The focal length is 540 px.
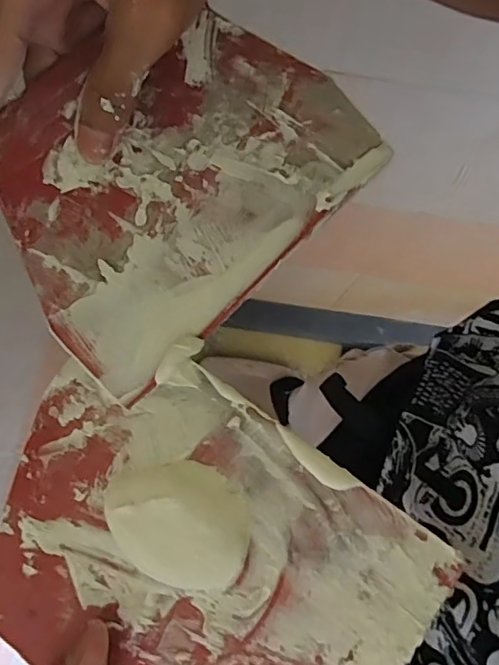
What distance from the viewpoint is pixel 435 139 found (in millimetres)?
612

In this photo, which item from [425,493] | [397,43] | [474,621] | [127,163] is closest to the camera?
[127,163]

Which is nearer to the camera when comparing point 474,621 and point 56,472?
point 56,472

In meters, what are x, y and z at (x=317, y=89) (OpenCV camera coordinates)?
(0.032, -0.115, 0.250)

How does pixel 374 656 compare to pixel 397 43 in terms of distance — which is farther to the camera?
pixel 397 43

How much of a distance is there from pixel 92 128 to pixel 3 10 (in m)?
0.05

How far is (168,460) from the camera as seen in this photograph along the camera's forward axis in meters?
0.22

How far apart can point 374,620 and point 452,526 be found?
128mm

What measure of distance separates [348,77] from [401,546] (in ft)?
1.51

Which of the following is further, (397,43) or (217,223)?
(397,43)

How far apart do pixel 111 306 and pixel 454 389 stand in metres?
0.24

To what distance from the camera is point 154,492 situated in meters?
0.21

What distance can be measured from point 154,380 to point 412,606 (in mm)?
129

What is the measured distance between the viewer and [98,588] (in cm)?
21.5

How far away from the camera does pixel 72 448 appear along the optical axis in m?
0.23

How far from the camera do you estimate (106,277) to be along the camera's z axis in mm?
228

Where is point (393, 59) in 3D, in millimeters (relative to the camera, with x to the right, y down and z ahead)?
(135, -258, 501)

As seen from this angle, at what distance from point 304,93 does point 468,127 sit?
0.41 m

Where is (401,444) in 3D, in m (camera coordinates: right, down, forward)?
(0.101, 0.074, 0.376)

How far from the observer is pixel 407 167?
67.0 cm

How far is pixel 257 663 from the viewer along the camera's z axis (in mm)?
208

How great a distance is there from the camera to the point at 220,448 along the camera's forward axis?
225mm

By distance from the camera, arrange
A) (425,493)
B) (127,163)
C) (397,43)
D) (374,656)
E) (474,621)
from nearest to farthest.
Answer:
(374,656) → (127,163) → (474,621) → (425,493) → (397,43)
